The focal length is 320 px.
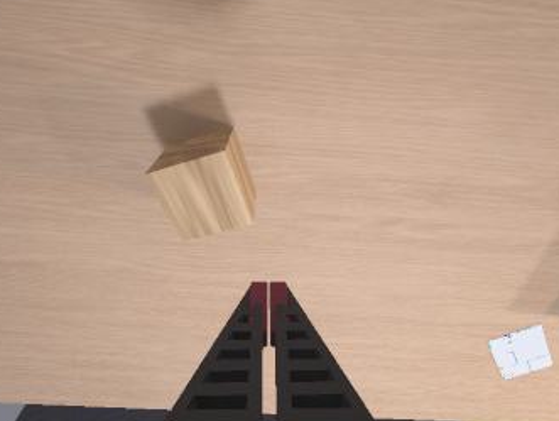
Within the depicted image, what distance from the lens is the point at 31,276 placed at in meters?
0.291

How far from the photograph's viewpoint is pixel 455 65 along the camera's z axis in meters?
0.218

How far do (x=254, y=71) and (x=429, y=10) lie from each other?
0.108m

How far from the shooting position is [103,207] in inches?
10.19

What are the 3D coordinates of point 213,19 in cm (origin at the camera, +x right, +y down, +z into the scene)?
(-3.9, -11.0, 20.3)

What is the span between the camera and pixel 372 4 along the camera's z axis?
0.202m

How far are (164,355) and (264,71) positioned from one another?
1.023 ft

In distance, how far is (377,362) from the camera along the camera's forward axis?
362 millimetres

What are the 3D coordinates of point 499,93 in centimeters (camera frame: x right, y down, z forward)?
(14.4, -7.4, 22.7)

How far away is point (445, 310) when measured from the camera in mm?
323

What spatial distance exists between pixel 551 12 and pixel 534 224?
6.08 inches

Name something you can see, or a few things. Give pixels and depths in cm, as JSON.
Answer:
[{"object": "card", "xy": [521, 352], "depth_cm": 35.7}, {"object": "cube", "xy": [205, 185], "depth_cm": 19.7}]

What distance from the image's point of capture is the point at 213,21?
20.3 cm

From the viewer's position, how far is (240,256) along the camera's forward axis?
11.22 inches
